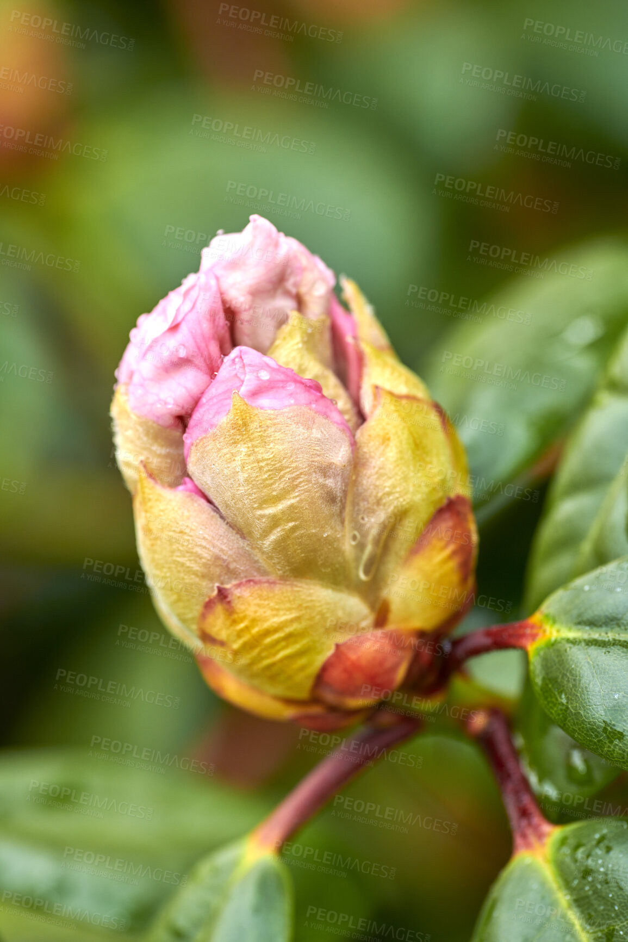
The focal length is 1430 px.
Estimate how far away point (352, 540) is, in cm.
10.3
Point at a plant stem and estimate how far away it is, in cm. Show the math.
Pixel: (330, 778)
Opposite edges: (255, 844), (414, 718)
Size in pixels = sqrt((414 - 255)^2 + (844 - 718)^2) = 203 px
Physical size ≈ 1.7 cm
Distance = focal length * physical size / size in pixels = 1430 * 1.7 / 203 = 12.0 cm
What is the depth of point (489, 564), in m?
0.149
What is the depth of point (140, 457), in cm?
10.4
